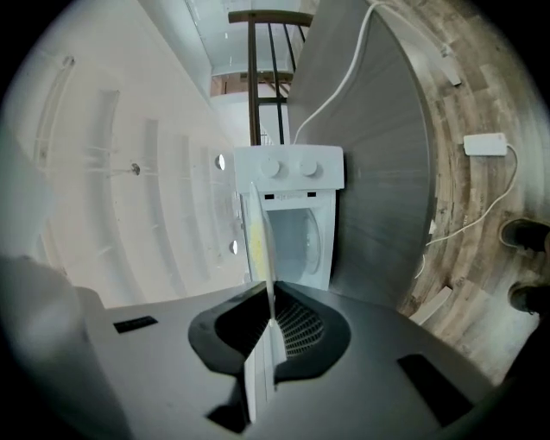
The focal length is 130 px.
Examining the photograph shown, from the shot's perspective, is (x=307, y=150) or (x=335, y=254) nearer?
(x=307, y=150)

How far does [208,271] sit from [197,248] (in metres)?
1.248

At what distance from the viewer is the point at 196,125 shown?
3.205 meters

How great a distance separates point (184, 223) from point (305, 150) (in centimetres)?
487.8

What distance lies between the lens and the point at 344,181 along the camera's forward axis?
293mm

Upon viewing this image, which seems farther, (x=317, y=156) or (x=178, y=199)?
(x=178, y=199)

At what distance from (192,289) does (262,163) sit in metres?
5.287

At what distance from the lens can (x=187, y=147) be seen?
12.743ft

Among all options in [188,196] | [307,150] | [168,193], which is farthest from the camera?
[188,196]

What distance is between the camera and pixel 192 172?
14.269 ft

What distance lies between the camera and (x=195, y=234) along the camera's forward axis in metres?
4.542

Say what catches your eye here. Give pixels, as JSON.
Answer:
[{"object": "plate", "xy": [257, 242]}]

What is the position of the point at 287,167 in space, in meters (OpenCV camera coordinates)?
(0.026, -0.111, 0.265)

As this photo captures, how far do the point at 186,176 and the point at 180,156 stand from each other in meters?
0.722

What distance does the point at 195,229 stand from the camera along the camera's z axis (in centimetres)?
457.9

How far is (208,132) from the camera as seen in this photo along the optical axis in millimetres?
3784

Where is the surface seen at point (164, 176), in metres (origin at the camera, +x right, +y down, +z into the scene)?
(-3.187, -1.254, 2.979)

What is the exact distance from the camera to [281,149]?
0.253 metres
